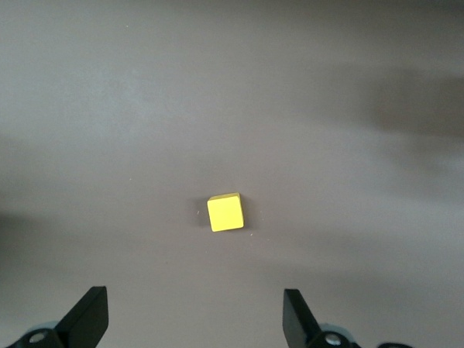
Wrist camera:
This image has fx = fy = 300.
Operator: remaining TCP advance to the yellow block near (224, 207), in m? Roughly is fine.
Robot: 0.30
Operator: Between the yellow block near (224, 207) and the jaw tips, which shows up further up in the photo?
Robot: the yellow block near (224, 207)
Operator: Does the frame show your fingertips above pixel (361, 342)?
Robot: yes
